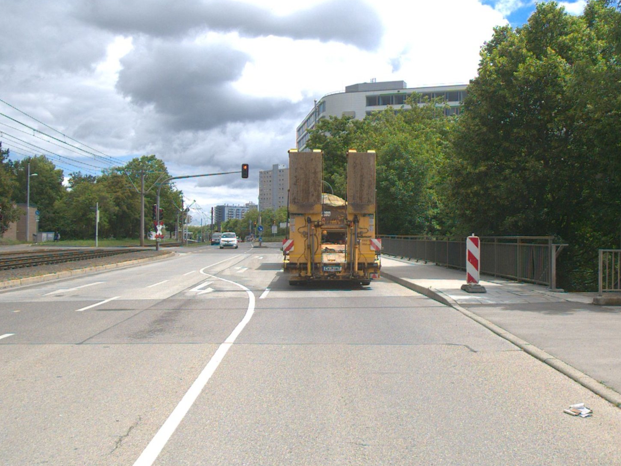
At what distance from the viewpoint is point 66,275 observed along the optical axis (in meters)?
24.0

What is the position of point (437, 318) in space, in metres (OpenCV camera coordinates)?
(2.24, 1.43, 12.07)

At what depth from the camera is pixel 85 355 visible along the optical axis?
8.62 meters

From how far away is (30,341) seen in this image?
31.6 feet

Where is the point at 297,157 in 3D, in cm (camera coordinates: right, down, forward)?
(-34, -182, 1754)

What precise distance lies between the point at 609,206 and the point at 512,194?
2.91m

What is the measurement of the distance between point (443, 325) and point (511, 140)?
1331cm

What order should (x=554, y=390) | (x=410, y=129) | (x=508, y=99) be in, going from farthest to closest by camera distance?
(x=410, y=129) → (x=508, y=99) → (x=554, y=390)

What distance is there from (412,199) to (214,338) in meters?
44.8

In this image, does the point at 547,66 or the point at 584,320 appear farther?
the point at 547,66

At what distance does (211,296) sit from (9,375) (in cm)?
902

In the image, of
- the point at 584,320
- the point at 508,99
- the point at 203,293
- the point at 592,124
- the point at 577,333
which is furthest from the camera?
the point at 508,99

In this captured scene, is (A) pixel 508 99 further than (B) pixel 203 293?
Yes

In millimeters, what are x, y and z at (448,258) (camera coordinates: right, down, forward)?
(5435, 973, 26923)

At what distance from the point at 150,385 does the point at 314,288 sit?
12095 mm

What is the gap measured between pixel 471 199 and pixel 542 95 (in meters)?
3.89

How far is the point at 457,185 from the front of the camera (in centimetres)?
2250

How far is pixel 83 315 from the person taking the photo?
12.7 meters

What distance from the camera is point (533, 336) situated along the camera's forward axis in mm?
9565

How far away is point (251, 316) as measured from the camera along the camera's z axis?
486 inches

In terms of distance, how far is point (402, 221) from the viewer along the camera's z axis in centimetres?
5386

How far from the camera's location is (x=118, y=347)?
915 centimetres

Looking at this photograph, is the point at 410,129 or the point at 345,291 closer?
the point at 345,291
